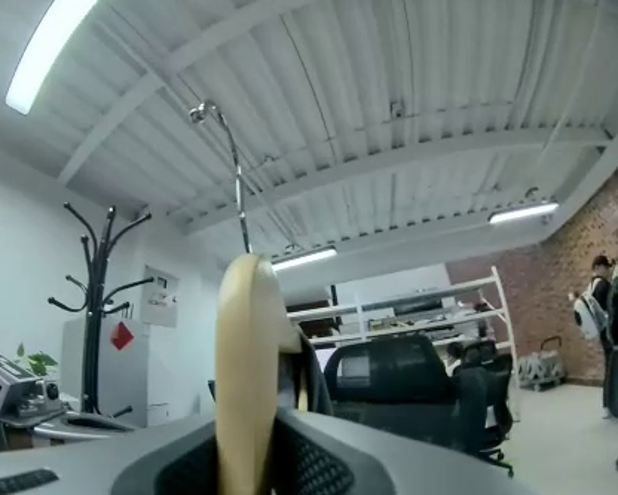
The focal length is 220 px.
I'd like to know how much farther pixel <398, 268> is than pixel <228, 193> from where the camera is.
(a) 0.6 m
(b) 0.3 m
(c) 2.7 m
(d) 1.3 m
(d)
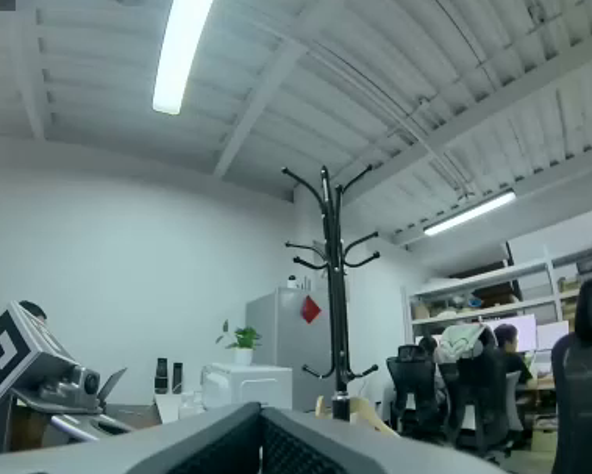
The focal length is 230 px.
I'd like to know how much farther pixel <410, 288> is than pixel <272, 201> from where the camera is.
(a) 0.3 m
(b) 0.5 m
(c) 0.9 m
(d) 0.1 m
(c)
